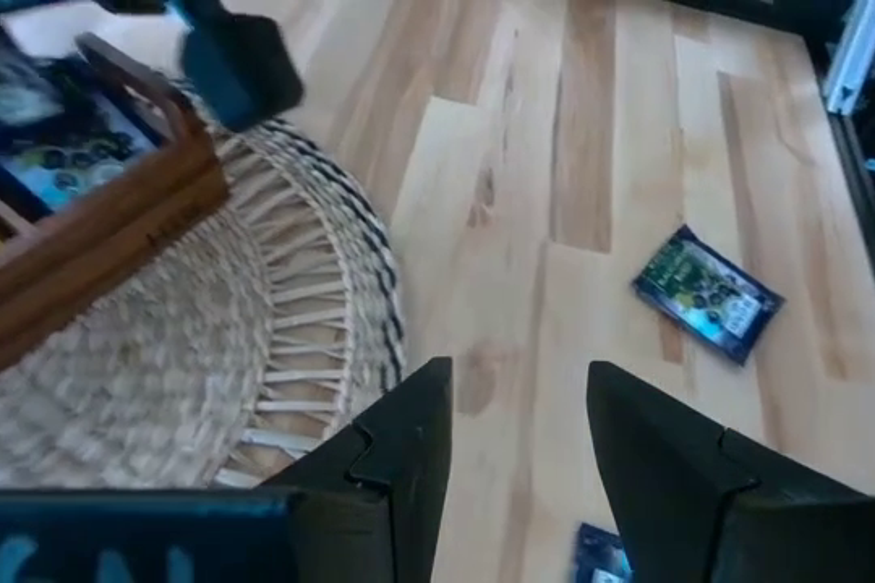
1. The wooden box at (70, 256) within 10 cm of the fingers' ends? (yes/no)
no
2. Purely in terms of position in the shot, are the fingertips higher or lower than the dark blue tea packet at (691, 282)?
The fingertips are lower in the shot.
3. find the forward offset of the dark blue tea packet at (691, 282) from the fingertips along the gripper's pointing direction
About 19.5 cm along the axis.
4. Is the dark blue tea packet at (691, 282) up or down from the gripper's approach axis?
In gripper coordinates, the vertical direction toward the dark blue tea packet at (691, 282) is down.
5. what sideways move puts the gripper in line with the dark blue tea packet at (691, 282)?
11.1 cm to the right to line up with the dark blue tea packet at (691, 282).
